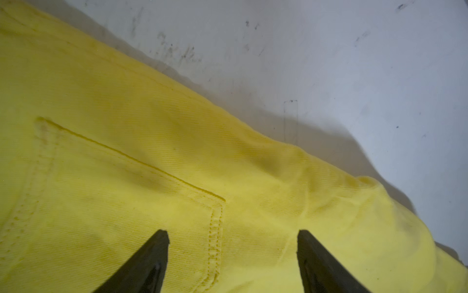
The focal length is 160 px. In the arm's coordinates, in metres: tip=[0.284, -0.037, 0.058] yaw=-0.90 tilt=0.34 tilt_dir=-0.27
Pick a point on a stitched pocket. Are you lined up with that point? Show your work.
Stitched pocket: at (96, 200)
Where the gripper would land: (221, 202)
Offset right in the image ≈ -0.083 m
Offset up in the image ≈ 0.013 m
Image right, in the arm's axes = (cos(yaw), sin(yaw)) = (cos(-0.90), sin(-0.90)) = (0.622, -0.783)
Image up, in the arm's axes = (-sin(yaw), cos(yaw)) = (0.783, 0.622)
Move = offset right × image right + offset up × image up = -0.083 × (0.622, -0.783) + 0.013 × (0.783, 0.622) = (-0.041, 0.073) m
Goal = tip + move = (0.284, -0.037) + (-0.041, 0.073) = (0.243, 0.036) m
Distance to move = √((-0.041)² + 0.073²) = 0.084 m
Lined up (within 0.02 m)? 0.084 ≥ 0.02, so no
